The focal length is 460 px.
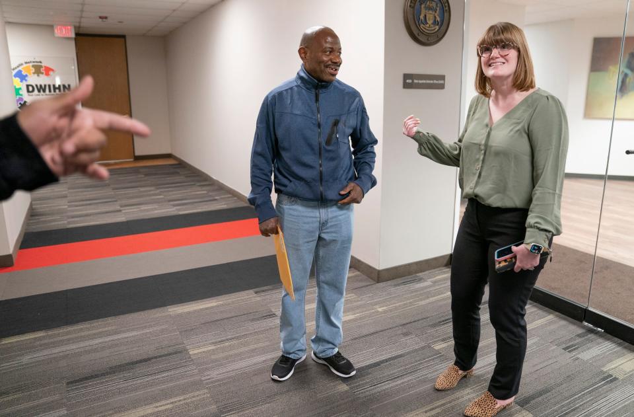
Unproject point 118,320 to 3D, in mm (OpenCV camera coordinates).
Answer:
(-1196, 673, 2764)

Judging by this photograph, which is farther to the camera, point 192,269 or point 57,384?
point 192,269

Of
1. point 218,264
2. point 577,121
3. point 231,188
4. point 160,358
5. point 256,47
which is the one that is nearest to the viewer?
point 160,358

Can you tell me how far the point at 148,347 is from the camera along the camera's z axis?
2.44m

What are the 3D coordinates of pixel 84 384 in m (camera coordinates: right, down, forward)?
(-1.08, 0.81, 2.13)

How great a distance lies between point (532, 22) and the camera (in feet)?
10.3

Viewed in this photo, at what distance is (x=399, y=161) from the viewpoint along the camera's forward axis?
319 cm

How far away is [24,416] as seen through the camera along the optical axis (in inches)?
75.3

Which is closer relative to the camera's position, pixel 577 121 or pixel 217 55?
pixel 577 121

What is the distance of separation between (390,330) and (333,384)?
2.04 feet

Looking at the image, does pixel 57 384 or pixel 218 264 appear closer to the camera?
pixel 57 384

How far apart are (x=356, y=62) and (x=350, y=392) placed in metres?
2.24

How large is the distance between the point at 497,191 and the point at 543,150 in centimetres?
21

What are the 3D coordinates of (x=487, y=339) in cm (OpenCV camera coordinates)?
(93, 71, 250)

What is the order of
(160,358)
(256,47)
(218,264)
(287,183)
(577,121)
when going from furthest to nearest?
(256,47), (218,264), (577,121), (160,358), (287,183)

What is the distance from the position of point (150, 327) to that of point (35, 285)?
1.24 meters

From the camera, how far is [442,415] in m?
1.90

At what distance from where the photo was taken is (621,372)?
2.18 metres

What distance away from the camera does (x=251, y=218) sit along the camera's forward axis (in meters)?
5.15

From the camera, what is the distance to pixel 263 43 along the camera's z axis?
477 cm

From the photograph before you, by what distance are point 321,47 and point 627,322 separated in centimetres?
221

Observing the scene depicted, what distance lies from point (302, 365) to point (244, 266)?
151cm

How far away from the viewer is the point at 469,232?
5.98ft
